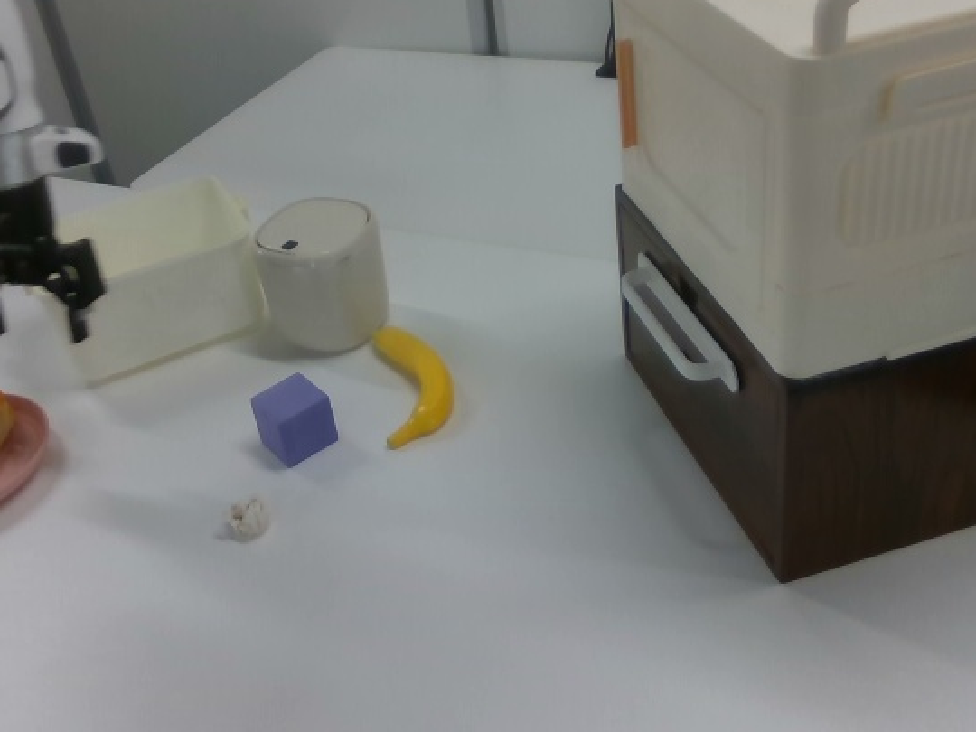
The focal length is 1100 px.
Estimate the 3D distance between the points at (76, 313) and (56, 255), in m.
0.060
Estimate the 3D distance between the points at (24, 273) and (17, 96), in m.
0.177
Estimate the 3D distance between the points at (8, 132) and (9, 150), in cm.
1.6
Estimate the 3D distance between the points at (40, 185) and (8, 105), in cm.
11.1
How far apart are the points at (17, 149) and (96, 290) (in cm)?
15.6
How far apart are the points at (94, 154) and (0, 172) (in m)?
0.088
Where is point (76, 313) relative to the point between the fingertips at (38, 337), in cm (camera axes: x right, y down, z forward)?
4.9, -2.4, -3.0
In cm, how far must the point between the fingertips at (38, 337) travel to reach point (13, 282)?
6.5
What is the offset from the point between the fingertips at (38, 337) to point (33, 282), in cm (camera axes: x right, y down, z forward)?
1.0, -5.4, -3.9
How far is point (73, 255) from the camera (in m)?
1.037
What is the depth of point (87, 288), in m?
1.049
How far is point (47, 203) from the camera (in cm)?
104.2
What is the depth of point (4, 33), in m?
0.956
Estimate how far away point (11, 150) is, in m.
0.986
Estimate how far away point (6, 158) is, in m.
0.986
